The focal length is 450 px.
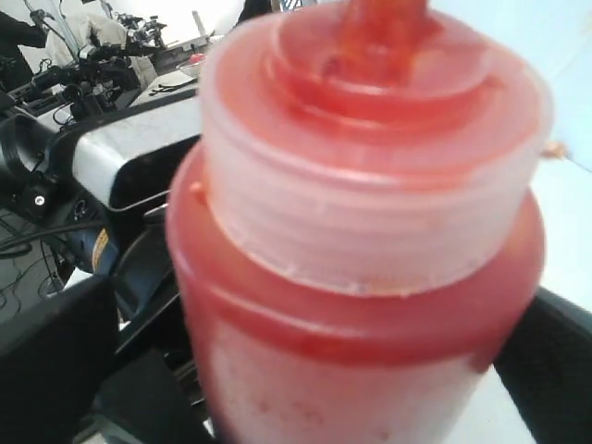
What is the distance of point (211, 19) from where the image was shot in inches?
150.76

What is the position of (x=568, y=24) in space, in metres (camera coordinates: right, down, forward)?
(0.293, -0.192, 0.494)

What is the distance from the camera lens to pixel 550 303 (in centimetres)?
9.9

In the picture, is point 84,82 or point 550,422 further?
point 84,82

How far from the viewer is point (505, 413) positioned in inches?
12.64

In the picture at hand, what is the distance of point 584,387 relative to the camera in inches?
3.34

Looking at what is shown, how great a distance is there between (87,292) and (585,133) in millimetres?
582

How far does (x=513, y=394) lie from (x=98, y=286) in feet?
0.337

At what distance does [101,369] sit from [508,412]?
0.305 meters

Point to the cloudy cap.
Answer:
(370, 185)

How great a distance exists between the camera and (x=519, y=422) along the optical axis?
31.3cm

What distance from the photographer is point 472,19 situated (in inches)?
26.65

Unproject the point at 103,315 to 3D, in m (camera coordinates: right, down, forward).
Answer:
(-0.047, 0.028, 0.113)

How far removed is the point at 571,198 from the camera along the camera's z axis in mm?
508

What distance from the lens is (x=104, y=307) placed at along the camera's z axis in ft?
0.375

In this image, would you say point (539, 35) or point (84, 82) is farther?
point (84, 82)

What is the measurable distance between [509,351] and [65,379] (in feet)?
0.334

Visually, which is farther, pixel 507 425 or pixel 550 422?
pixel 507 425
